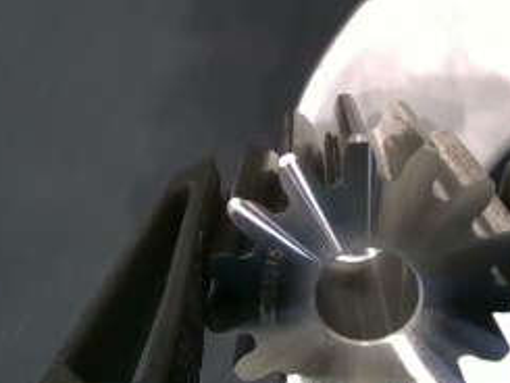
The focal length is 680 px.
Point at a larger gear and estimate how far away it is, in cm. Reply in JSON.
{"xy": [365, 286], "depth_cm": 10.7}
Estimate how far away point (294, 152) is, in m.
0.101
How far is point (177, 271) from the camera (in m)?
0.092
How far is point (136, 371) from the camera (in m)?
0.084
